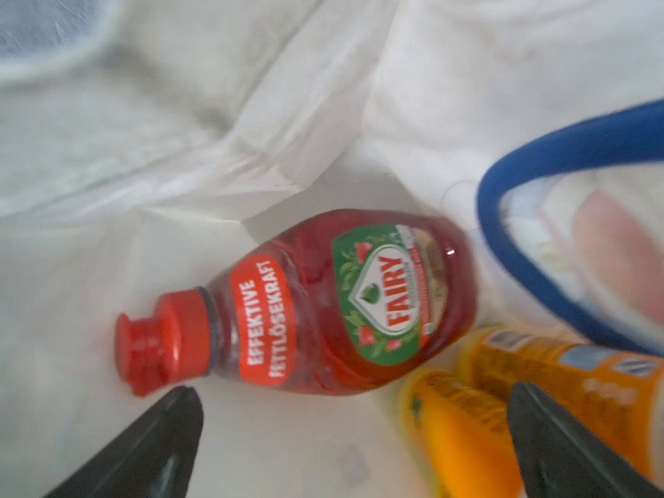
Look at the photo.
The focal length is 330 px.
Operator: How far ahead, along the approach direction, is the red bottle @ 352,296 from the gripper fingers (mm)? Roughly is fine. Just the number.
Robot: 62
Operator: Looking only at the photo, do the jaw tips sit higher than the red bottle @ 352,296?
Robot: no
